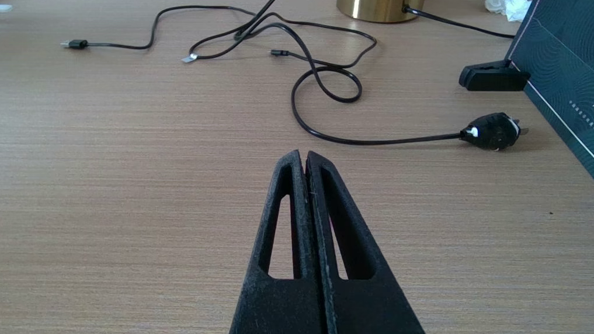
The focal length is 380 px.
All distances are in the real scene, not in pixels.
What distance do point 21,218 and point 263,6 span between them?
36.8 cm

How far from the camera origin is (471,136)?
31.8 cm

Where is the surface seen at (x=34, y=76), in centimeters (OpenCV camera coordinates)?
(-27.4, -9.5, 37.5)

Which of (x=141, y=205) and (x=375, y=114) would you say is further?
(x=375, y=114)

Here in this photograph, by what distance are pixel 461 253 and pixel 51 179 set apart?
30.0 centimetres

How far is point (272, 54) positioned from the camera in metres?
0.417

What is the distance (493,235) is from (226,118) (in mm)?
230

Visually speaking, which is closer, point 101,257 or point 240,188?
point 101,257

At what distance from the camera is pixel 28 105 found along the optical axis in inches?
13.40

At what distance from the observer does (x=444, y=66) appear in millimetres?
418

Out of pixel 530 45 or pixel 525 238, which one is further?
pixel 530 45

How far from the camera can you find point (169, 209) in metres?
0.261

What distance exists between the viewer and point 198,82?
14.88 inches

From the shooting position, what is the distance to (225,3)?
20.54 inches

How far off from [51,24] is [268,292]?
53.2 centimetres

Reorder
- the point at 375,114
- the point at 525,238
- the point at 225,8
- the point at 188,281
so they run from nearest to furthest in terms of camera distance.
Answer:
1. the point at 188,281
2. the point at 525,238
3. the point at 375,114
4. the point at 225,8

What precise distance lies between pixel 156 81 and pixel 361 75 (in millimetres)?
212

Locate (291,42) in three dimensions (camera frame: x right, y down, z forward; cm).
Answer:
(-0.7, -14.6, 44.5)

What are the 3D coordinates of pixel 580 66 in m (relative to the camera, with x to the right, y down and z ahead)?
(0.234, -0.083, 0.327)

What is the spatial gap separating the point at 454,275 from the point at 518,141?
0.541 ft

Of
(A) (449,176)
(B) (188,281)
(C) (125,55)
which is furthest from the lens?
(C) (125,55)

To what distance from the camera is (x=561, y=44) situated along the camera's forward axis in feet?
1.135

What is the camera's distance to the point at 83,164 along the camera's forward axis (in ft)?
0.944
